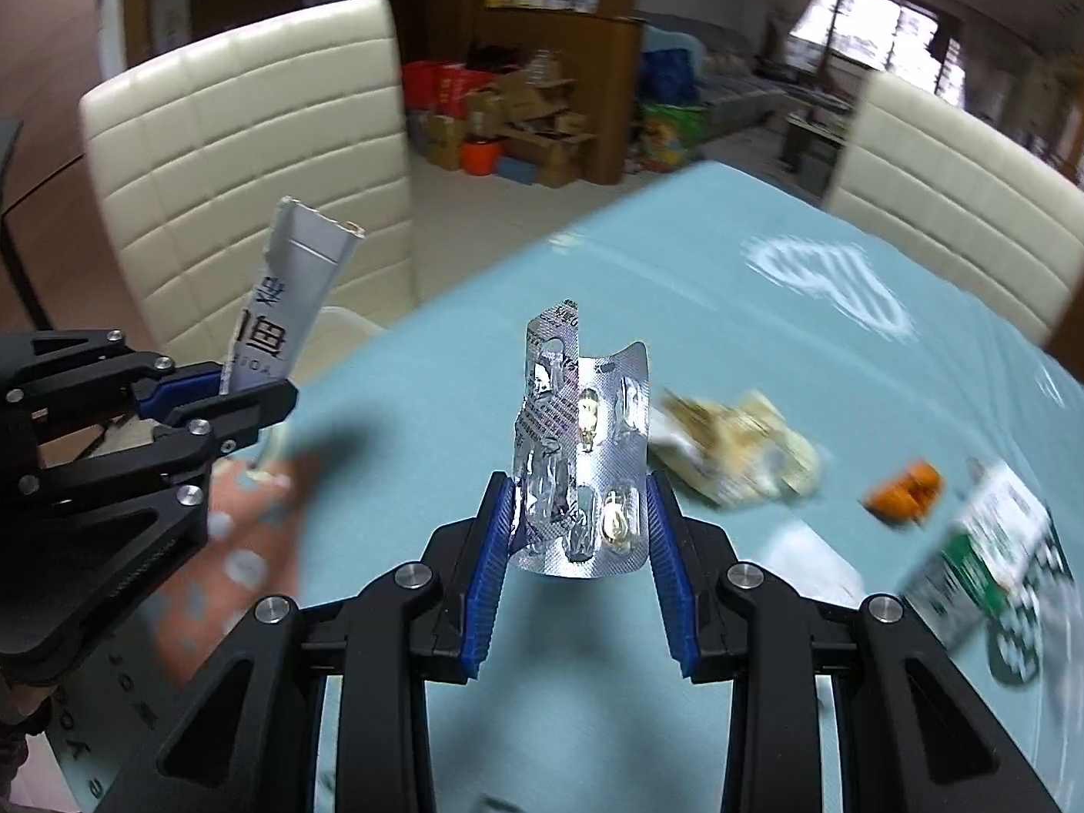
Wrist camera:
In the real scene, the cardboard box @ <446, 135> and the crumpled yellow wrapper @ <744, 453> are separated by 2.42 m, point to point.
